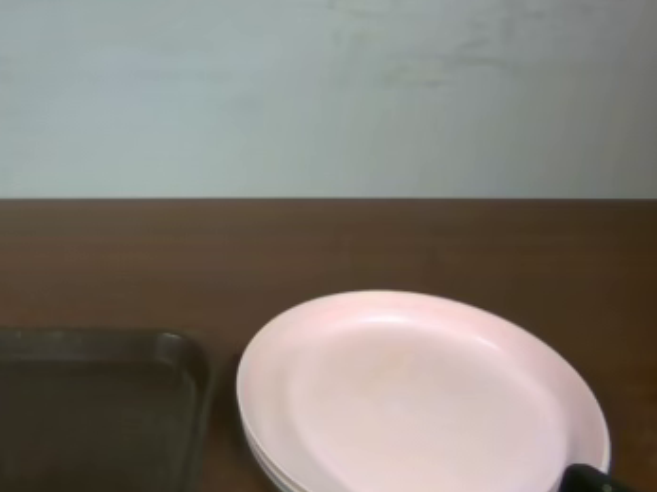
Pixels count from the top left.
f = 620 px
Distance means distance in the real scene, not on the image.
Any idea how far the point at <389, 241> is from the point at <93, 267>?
Roughly 10.0 inches in a straight line.
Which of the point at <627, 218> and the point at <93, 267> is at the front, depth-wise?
That would be the point at <93, 267>.
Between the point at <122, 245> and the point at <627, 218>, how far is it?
Looks like 17.9 inches.
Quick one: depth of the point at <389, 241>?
Approximately 21.5 inches.
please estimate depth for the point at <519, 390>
Estimated at 14.5 inches.
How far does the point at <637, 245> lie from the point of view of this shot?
Around 21.3 inches.
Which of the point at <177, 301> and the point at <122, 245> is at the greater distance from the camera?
The point at <122, 245> is the farther one.
